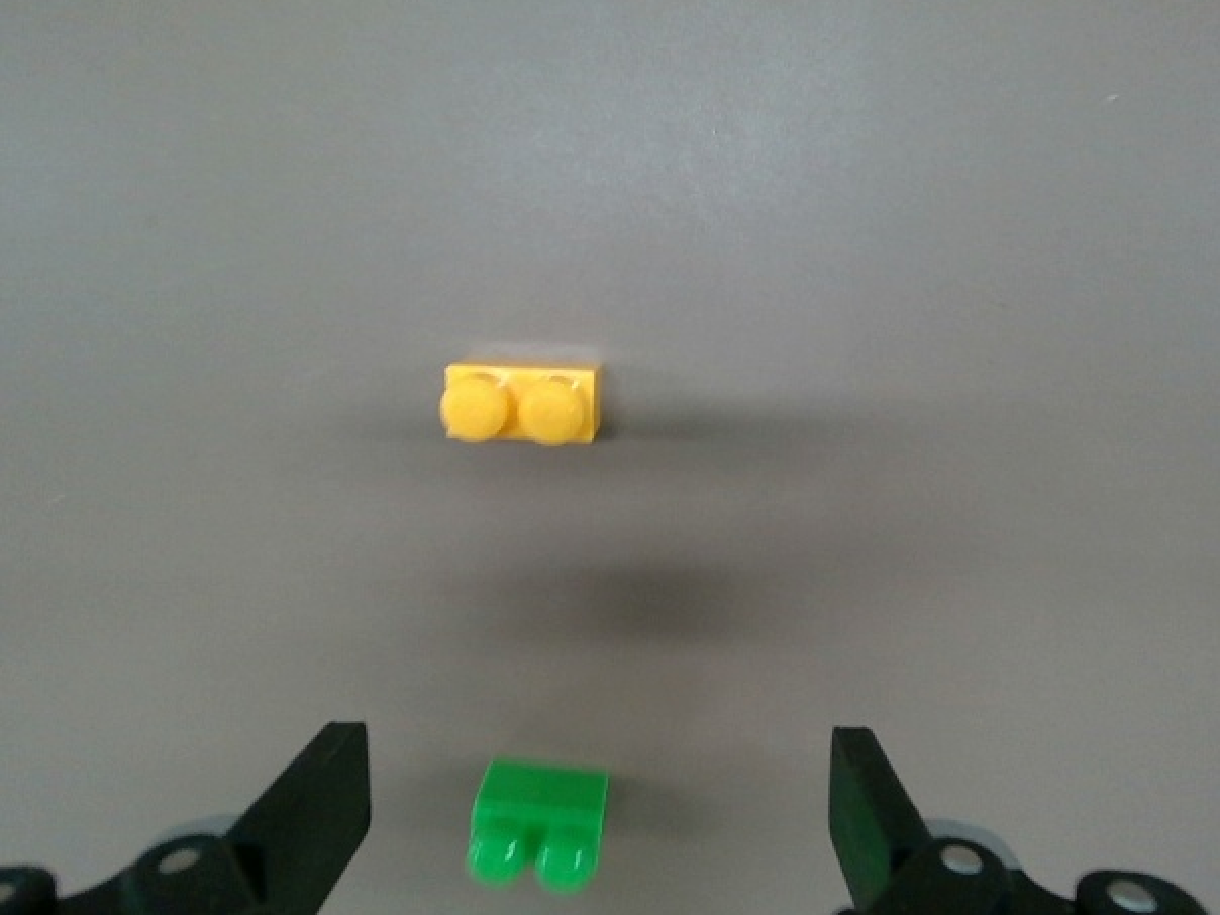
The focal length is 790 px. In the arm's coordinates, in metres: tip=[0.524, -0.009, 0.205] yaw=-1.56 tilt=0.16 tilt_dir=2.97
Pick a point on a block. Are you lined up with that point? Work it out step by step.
Block: pixel (540, 812)
Going straight down, the gripper lands at: (643, 470)
Offset right in the picture ≈ -0.053 m
Offset up in the picture ≈ -0.159 m
Picture right, in the arm's axes = (cos(yaw), sin(yaw)) = (cos(-1.56), sin(-1.56)) = (0.011, -1.000)
Picture up, in the arm's axes = (-sin(yaw), cos(yaw)) = (1.000, 0.011)
Move = offset right * picture right + offset up * picture up = -0.053 * (0.011, -1.000) + (-0.159) * (1.000, 0.011) = (-0.160, 0.051) m
Target = tip + move = (0.524, -0.009) + (-0.160, 0.051) = (0.364, 0.042) m
Length of the move = sqrt((-0.160)^2 + 0.051^2) = 0.168 m
Lined up (within 0.02 m)? 0.168 >= 0.02, so no
